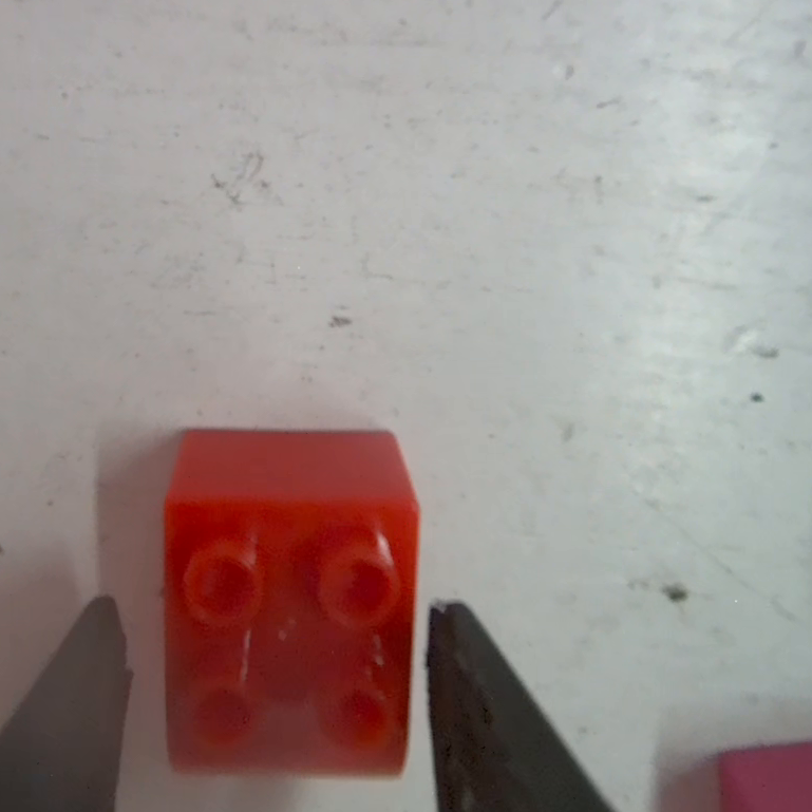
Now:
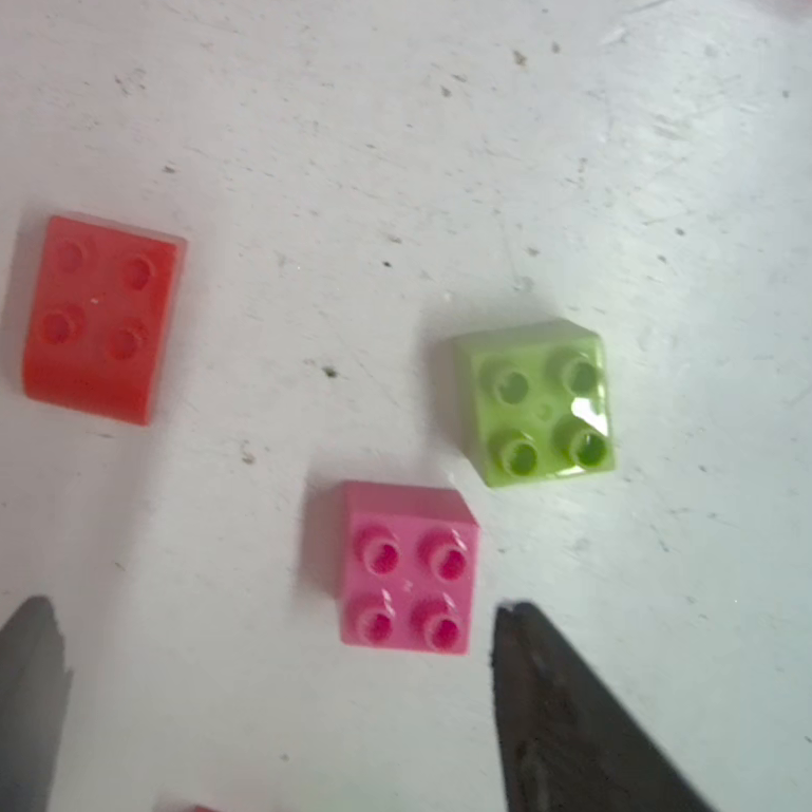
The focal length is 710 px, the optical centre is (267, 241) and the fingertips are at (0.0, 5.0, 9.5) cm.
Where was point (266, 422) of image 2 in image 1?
[576, 691]
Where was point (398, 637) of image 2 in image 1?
out of view
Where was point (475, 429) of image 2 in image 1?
out of view
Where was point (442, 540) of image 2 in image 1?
out of view
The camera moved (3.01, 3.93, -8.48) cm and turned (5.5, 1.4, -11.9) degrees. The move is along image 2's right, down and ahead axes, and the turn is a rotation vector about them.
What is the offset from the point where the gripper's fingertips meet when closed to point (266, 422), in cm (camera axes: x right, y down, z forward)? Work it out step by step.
Same point in image 1: (576, 691)
Lens distortion: small
With the camera's turn undone = (576, 691) rotated by (-5.5, -1.4, 11.9) degrees = (465, 846)
Parallax in y = 846 - 422 = 424 px
Pixels from centre = 846 - 241 = 605 px
Depth = (focal length * move down - pixels from centre * move ahead) / parallax = (710 * 3.93 - 605 * (-8.48)) / 424 = (2790.3 - (-5130.4)) / 424 = 7920.7 / 424 = 18.7 cm
Right of the camera ~ 0.0 cm
Down from the camera ~ 4.5 cm
Offset = (right, down, depth) - fingertips = (0.0, 4.5, 18.7) - (0.0, 5.0, 9.5) = (0.0, -0.5, 9.2) cm
Is that point where the fingertips would close? no
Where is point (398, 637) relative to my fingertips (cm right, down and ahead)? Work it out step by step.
Same point in image 1: out of view, so can't triangulate
Estimated depth ~ 17.4 cm
Right of the camera ~ 3.2 cm
Down from the camera ~ 9.1 cm
Offset = (right, down, depth) - fingertips = (3.2, 9.1, 17.4) - (0.0, 5.0, 9.5) = (3.2, 4.1, 7.9) cm
Is that point where the fingertips would close? no
